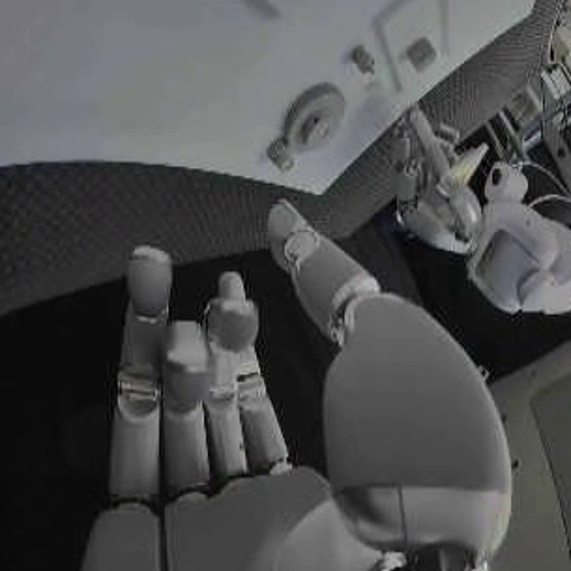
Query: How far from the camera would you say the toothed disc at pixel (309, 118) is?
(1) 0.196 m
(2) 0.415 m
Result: 1
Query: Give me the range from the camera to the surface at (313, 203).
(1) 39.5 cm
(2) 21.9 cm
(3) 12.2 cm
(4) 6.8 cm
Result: 1
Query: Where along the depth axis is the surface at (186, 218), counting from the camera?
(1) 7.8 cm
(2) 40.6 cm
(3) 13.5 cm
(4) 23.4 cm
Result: 4
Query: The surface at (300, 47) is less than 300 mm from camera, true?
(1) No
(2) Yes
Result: 2
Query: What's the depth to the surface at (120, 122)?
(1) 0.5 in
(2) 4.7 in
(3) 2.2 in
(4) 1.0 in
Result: 2
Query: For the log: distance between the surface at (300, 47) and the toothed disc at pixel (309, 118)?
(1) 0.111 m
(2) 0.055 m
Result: 2
